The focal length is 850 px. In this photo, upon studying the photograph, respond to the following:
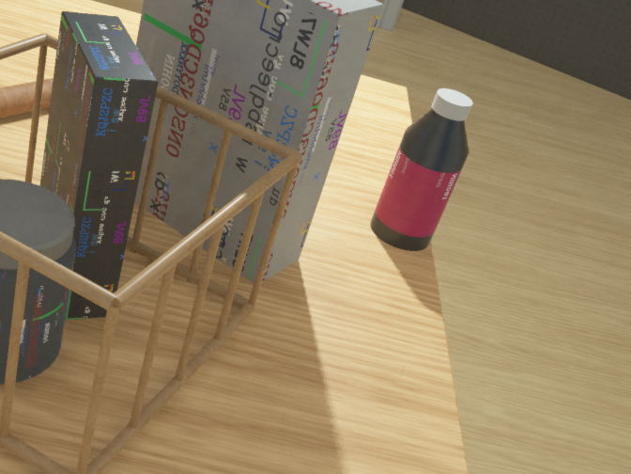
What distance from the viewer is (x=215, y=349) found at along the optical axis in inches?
21.91

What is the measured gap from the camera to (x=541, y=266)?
2.308 meters

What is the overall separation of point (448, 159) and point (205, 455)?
0.325 metres

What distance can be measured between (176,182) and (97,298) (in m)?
0.281

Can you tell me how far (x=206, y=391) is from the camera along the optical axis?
53.1 centimetres

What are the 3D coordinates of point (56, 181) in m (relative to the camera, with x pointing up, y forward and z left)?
(0.036, 0.536, 0.164)

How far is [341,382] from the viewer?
1.886ft

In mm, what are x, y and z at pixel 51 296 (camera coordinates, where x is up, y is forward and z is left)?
(-33, 464, 146)

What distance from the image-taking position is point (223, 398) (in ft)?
1.742

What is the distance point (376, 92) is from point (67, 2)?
0.376 metres

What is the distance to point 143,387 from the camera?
0.462 metres

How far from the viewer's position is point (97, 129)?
0.473 meters

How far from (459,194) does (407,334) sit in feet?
6.334

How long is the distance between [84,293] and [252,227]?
0.155 m

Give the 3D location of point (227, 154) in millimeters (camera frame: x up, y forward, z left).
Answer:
(59, 610, 63)

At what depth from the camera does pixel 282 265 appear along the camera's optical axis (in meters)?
0.657

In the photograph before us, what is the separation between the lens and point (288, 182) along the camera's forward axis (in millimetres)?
548

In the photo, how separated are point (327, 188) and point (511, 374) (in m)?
1.212
